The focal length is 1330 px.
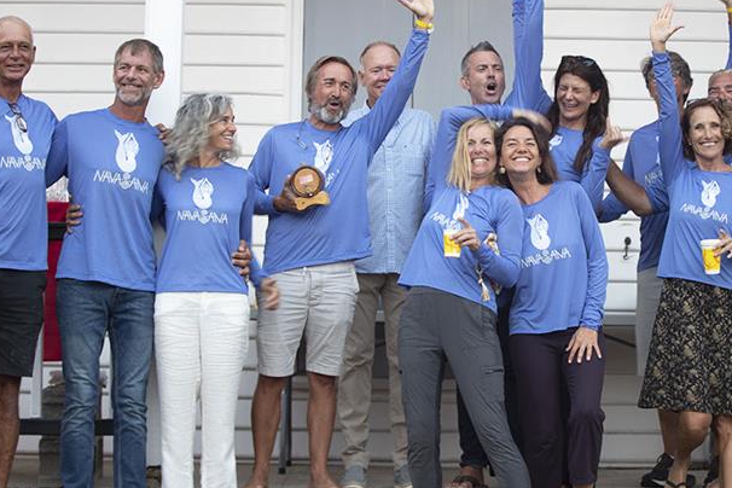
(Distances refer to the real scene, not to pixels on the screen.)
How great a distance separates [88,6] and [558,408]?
157 inches

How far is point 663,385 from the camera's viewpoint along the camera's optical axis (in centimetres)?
555

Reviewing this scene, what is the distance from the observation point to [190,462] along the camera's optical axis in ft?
18.1

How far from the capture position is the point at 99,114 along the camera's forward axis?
563cm

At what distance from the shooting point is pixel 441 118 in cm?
586

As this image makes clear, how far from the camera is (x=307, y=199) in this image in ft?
18.8

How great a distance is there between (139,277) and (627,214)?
3.10 metres

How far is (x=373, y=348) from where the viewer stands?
20.2ft

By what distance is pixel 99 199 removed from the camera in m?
5.48

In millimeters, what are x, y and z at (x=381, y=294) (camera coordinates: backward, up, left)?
(-6217, -234, -70)

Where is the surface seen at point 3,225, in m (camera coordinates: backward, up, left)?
(-5.35, 0.07, 1.45)

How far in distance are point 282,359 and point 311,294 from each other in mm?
310

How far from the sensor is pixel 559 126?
19.3 ft

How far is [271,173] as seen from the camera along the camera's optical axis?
237 inches

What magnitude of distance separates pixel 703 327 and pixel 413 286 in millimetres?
1244

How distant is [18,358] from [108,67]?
2.81 metres

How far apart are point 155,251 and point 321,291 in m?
0.74

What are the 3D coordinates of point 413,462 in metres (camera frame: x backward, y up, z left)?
(-5.35, -0.87, -0.19)
